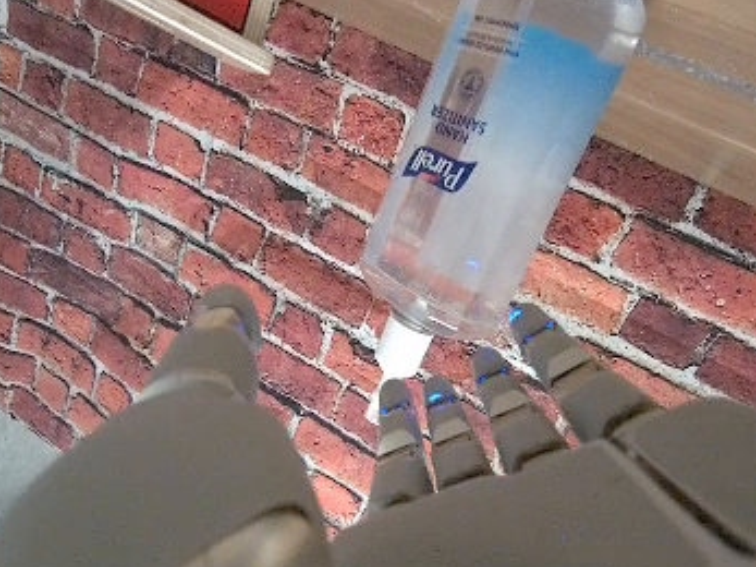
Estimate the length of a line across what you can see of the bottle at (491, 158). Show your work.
Physical size ≈ 9.1 cm
Edges: (410, 126), (566, 188)
Size in pixels = √((566 − 410)² + (188 − 126)²) = 168 px
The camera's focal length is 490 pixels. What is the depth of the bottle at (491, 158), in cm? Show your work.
Depth = focal length × physical size / size in pixels = 490 × 9.1 / 168 = 26.5 cm
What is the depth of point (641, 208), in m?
0.55
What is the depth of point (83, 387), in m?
0.88
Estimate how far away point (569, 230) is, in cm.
57.6
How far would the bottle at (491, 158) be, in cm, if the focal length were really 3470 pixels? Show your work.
Depth = focal length × physical size / size in pixels = 3470 × 9.1 / 168 = 188.0 cm
